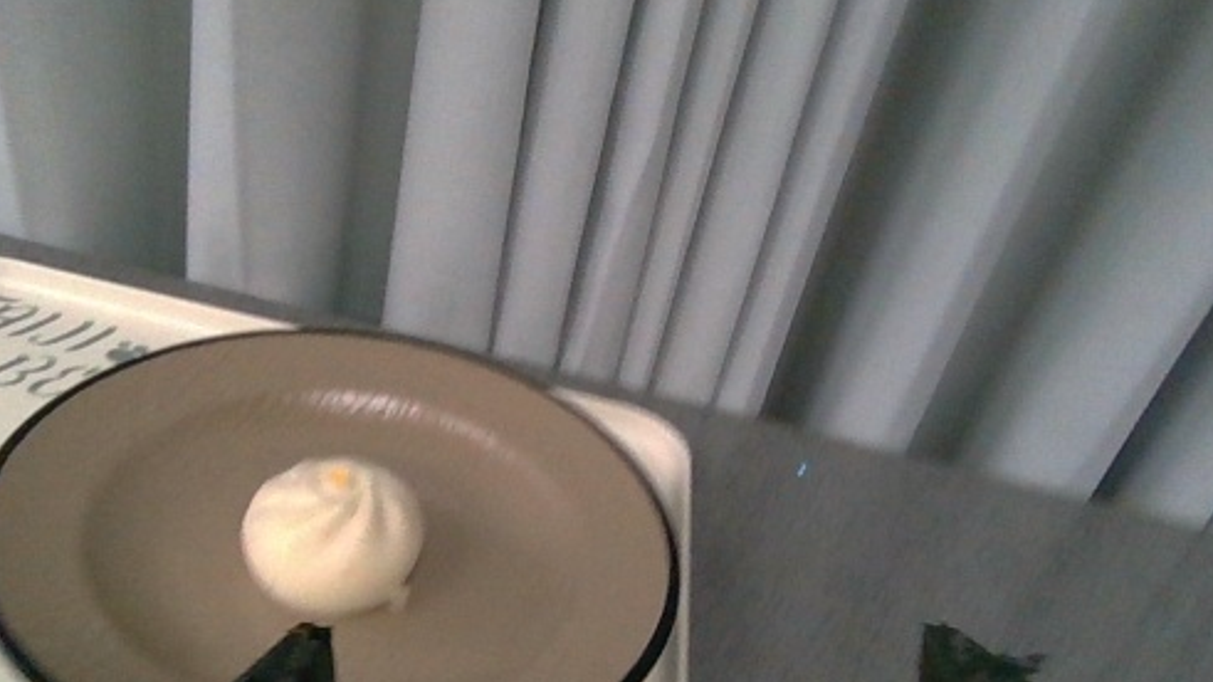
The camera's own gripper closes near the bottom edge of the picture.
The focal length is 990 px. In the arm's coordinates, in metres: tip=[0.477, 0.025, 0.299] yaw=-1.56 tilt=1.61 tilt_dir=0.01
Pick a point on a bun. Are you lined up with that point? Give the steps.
Bun: at (334, 532)
Where the gripper would land if it went straight down: below the picture
Offset right in the picture ≈ -0.053 m
Offset up in the picture ≈ 0.181 m
Picture right, in the arm's axes = (cos(yaw), sin(yaw)) = (cos(-1.56), sin(-1.56)) = (0.011, -1.000)
Picture up, in the arm's axes = (-sin(yaw), cos(yaw)) = (1.000, 0.011)
Move = offset right · picture right + offset up · picture up = -0.053 · (0.011, -1.000) + 0.181 · (1.000, 0.011) = (0.180, 0.055) m
Goal = tip + move = (0.477, 0.025) + (0.180, 0.055) = (0.657, 0.080) m
Length of the move = √(0.180² + 0.055²) = 0.188 m
Lined up (within 0.02 m)? 0.188 ≥ 0.02, so no
